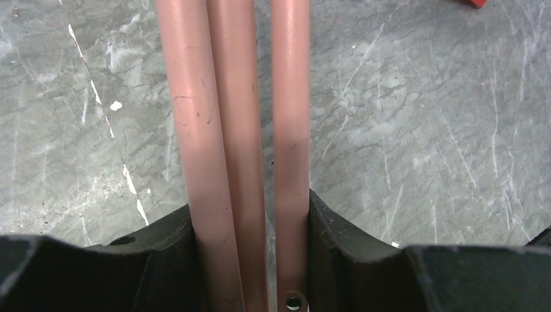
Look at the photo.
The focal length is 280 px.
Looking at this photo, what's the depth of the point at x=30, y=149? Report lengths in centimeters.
16.8 centimeters

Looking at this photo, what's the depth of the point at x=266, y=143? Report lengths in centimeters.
21.4 centimeters

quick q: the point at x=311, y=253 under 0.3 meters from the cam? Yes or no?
yes

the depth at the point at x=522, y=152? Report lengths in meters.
0.309 meters

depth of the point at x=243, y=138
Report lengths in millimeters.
101 millimeters

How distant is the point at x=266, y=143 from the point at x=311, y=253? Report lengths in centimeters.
11.6 centimeters

